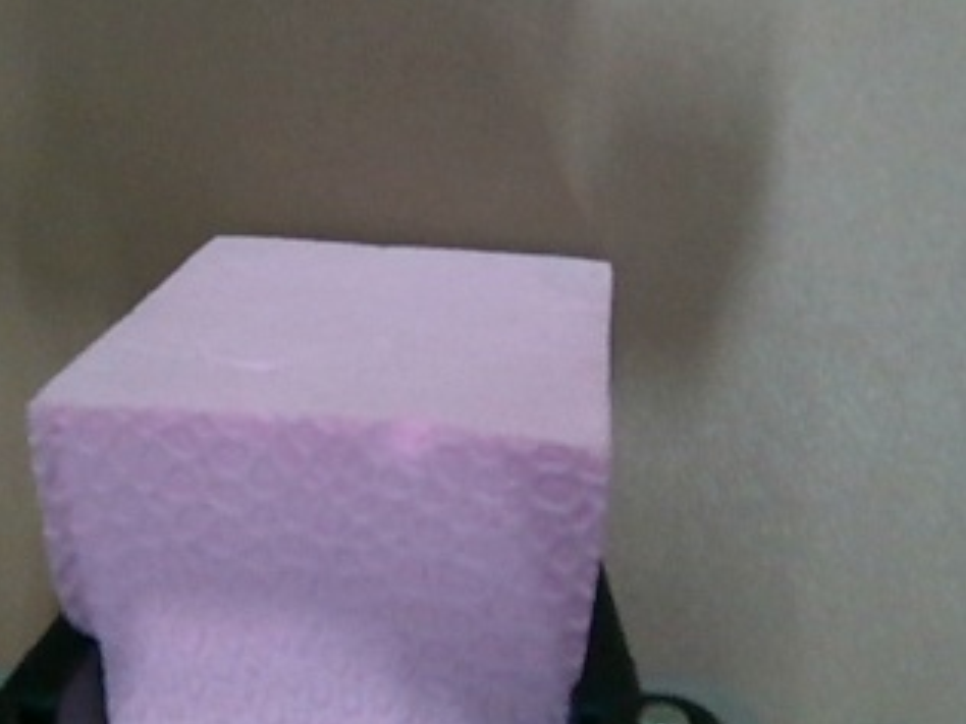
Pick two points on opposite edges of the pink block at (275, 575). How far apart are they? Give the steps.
True size ≈ 5.6 cm
Edges: (52, 561), (592, 596)
Apparent size = √((592 − 52)² + (596 − 561)²) = 541 px
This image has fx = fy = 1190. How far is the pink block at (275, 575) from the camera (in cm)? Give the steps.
Depth = focal length × true size ÷ apparent size = 1190 × 5.6 ÷ 541 = 12.3 cm
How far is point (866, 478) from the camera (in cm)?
17.8
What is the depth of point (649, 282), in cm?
17.6
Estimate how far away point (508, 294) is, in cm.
15.7
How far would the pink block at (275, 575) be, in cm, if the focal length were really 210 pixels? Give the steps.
Depth = focal length × true size ÷ apparent size = 210 × 5.6 ÷ 541 = 2.2 cm
